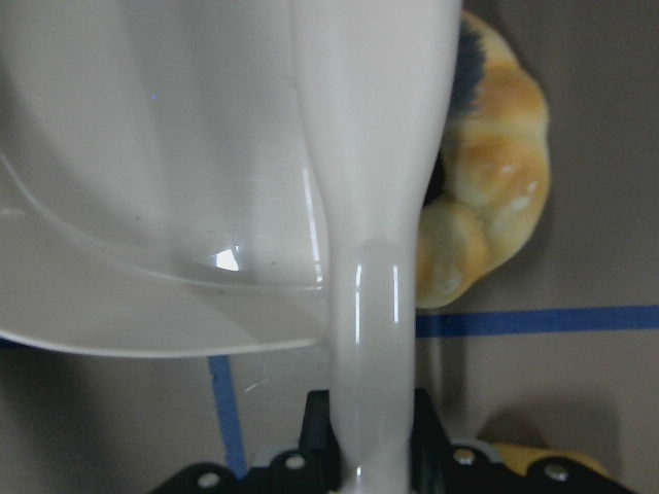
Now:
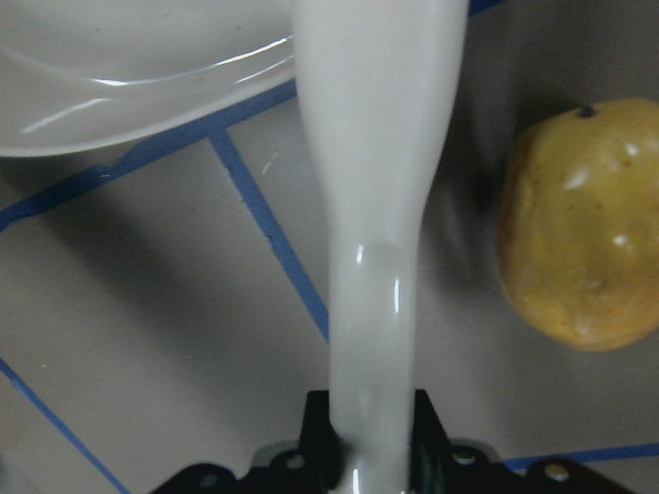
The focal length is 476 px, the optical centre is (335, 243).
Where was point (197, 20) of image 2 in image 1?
[240, 253]
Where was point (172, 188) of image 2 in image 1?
[147, 374]
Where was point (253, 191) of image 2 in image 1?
[229, 403]
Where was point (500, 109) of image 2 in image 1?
[475, 410]
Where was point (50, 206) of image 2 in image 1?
[5, 345]
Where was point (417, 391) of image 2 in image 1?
on the gripper
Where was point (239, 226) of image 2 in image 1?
[200, 428]
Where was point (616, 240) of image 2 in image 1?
out of view
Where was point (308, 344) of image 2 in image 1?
out of view
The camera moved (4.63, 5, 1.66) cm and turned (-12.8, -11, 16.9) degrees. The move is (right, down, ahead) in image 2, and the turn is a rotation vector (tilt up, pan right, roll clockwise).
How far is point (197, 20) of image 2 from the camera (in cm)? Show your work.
In image 1: (240, 253)
Lens distortion: small
Corrected for the turn = (240, 253) rotated by (12.8, 11, -16.9) degrees = (322, 161)
Shift in y = 161 - 20 = 141 px
Pixels from centre = 161 - 243 = -82 px
Depth = (focal length × move down - pixels from centre × move ahead) / shift = (476 × 5 - (-82) × 1.66) / 141 = (2380 - (-136.12)) / 141 = 2516.12 / 141 = 17.8 cm
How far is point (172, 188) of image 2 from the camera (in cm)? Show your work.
In image 1: (147, 374)
Lens distortion: small
Corrected for the turn = (147, 374) rotated by (12.8, 11, -16.9) degrees = (278, 294)
Shift in x = 278 - 172 = 106 px
Pixels from centre = 278 - 335 = -57 px
Depth = (focal length × move right - pixels from centre × move ahead) / shift = (476 × 4.63 - (-57) × 1.66) / 106 = (2203.88 - (-94.62)) / 106 = 2298.5 / 106 = 21.7 cm
